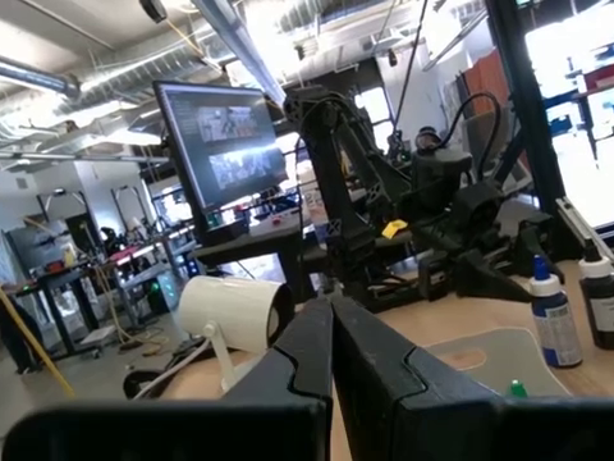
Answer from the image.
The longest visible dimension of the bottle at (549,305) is 12.2 centimeters.
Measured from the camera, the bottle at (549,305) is 43.1 centimeters away.
